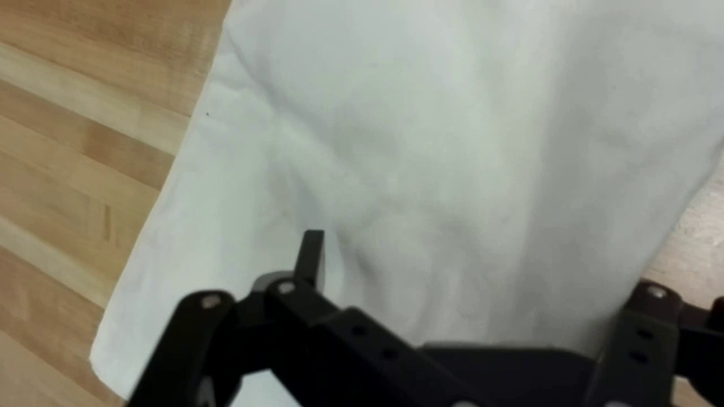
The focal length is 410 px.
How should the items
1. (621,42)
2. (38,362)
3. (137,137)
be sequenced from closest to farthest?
(621,42) → (137,137) → (38,362)

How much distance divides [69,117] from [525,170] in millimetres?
294

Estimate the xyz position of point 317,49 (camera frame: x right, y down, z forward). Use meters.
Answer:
(-0.022, -0.075, 0.201)

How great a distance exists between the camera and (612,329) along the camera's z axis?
3.60 inches

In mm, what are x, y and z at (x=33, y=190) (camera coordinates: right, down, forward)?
(-246, -10, 311)

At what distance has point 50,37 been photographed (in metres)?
0.277

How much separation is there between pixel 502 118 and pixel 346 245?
0.311 feet

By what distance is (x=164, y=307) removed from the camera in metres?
0.258

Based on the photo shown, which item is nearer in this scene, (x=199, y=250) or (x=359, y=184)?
(x=359, y=184)

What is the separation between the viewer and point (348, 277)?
0.211 metres

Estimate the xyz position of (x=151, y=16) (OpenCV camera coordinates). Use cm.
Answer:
(-12.5, -11.1, 24.6)

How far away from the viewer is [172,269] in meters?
0.256

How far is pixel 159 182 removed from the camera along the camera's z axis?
0.267 metres

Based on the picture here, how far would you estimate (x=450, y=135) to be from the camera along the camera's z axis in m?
0.183

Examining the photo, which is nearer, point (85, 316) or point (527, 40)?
point (527, 40)

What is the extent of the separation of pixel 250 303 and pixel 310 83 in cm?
12.5

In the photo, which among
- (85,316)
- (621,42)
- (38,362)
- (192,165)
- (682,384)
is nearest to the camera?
(621,42)

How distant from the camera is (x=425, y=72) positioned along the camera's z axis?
0.603ft

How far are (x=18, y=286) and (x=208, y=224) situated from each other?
8.60 inches

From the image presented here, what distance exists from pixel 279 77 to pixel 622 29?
0.494 ft

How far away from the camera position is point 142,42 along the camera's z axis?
252 millimetres

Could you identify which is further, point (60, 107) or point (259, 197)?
point (60, 107)

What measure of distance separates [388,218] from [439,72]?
7.0 centimetres
